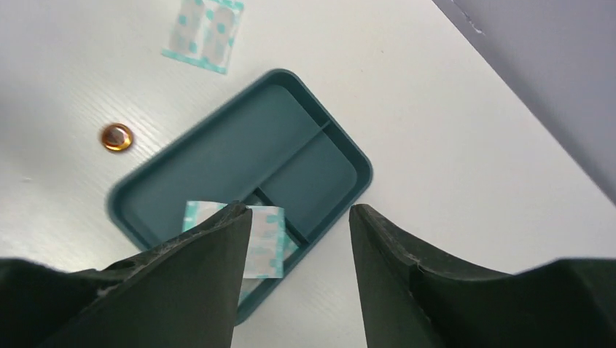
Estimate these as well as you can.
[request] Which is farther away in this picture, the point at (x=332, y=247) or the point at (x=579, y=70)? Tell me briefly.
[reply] It would be the point at (x=579, y=70).
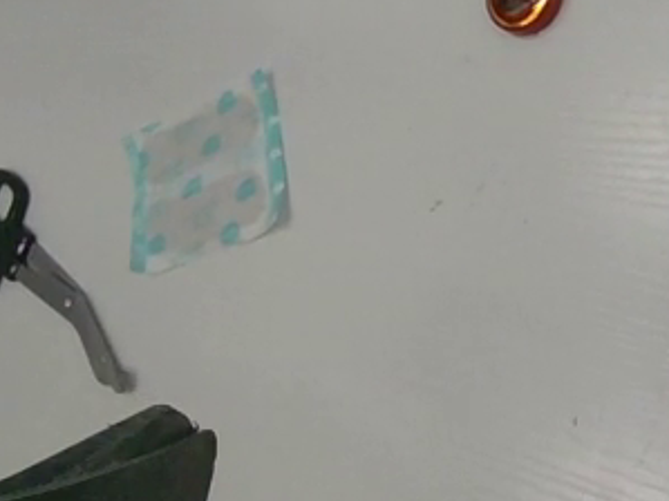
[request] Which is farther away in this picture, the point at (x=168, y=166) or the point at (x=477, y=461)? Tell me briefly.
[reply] It would be the point at (x=168, y=166).
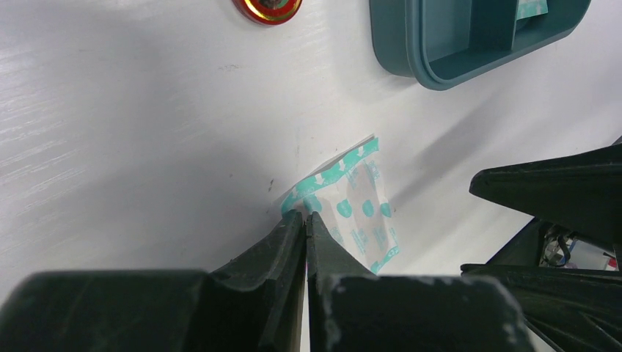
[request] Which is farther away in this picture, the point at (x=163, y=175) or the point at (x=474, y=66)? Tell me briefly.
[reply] It would be the point at (x=474, y=66).
